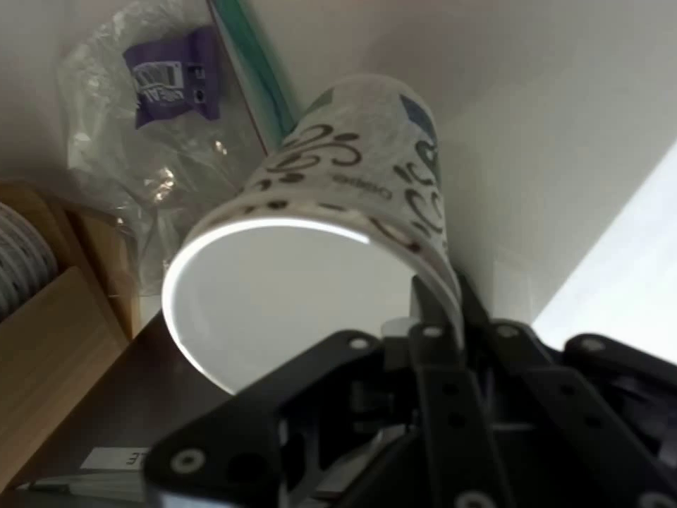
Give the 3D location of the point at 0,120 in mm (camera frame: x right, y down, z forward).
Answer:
(-232, -92, 358)

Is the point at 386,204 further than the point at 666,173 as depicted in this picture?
No

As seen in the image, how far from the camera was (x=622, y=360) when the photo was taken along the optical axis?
0.113m

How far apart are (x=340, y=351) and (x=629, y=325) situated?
0.277 m

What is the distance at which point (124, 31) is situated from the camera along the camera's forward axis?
0.981 ft

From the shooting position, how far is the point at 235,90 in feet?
0.959

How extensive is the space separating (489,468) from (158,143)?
11.70 inches

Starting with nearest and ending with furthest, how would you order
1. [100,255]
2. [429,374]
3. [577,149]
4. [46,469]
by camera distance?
1. [429,374]
2. [46,469]
3. [577,149]
4. [100,255]

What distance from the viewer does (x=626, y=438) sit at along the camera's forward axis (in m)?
0.083

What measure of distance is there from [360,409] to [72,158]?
0.305m

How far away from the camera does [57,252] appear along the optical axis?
0.360 m

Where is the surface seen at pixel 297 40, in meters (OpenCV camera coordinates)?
(-0.022, -0.115, 0.279)

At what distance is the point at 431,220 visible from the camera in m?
0.150

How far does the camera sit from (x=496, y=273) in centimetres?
32.6

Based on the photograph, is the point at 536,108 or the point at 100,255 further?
the point at 100,255

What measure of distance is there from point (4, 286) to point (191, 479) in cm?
30.8

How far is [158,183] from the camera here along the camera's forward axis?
33.6 centimetres

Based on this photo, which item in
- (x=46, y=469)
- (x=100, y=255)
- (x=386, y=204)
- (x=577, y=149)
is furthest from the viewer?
(x=100, y=255)

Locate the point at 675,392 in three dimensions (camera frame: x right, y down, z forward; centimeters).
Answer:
(6.7, 2.8, 10.3)

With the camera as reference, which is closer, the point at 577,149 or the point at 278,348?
the point at 278,348

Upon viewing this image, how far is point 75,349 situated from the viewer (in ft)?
1.161

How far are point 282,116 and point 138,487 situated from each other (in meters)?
0.248

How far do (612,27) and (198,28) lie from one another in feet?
0.689
